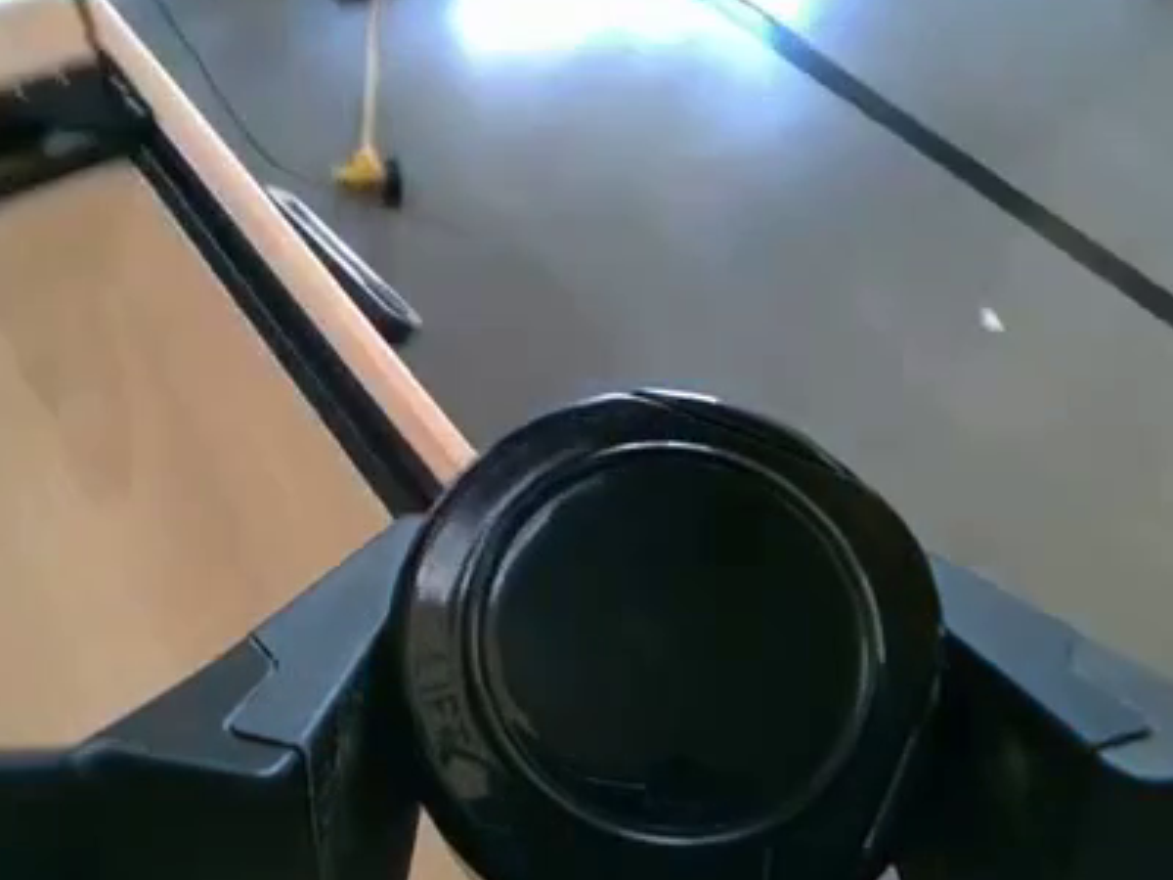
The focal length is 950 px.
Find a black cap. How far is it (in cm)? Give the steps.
Position in the image: (667, 614)
Edges: (397, 654), (939, 654)
Apparent size = 939 - 397 = 542 px
Physical size ≈ 4.3 cm
Distance from the camera = focal length · physical size / apparent size = 950 · 4.3 / 542 = 7.5 cm
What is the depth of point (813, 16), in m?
2.08
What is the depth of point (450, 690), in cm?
7.5
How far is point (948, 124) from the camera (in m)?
1.87
